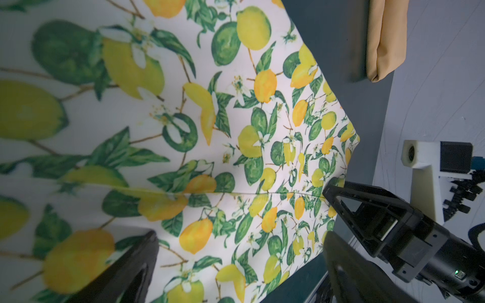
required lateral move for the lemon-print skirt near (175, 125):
left
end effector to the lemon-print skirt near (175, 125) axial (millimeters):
28
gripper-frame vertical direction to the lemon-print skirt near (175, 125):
up
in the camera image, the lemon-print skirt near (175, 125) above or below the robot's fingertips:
above
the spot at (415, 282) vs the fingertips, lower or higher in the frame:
lower
